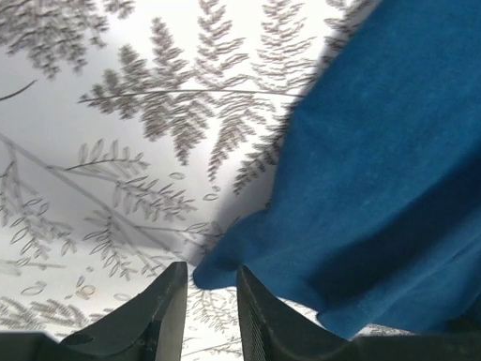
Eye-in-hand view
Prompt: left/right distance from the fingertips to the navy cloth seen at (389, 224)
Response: Roughly 76 millimeters to the right.

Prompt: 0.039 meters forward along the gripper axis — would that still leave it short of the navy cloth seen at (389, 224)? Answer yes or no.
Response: No

